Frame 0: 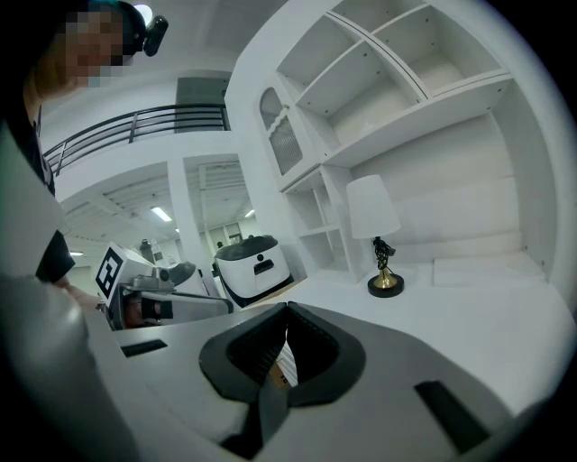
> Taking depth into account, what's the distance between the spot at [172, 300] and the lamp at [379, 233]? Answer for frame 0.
44.6 cm
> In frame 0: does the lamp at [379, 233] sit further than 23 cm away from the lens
Yes
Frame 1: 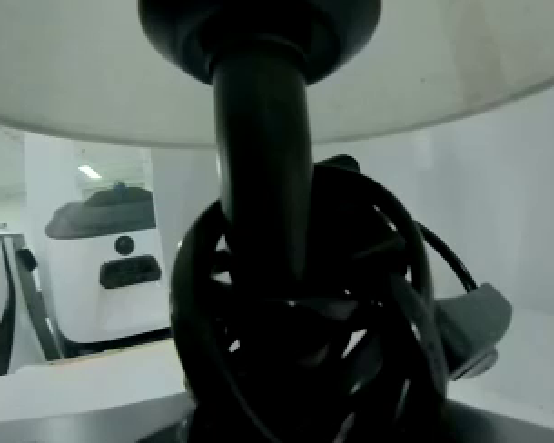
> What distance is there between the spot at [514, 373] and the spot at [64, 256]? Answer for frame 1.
93.4 cm
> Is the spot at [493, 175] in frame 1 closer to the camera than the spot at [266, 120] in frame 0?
Yes
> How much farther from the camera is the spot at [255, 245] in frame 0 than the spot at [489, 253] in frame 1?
82.2 cm
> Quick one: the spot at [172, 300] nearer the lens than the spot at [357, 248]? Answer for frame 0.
Yes
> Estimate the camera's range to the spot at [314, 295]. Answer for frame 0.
53.9 cm
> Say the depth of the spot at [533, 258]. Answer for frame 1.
15.6 cm
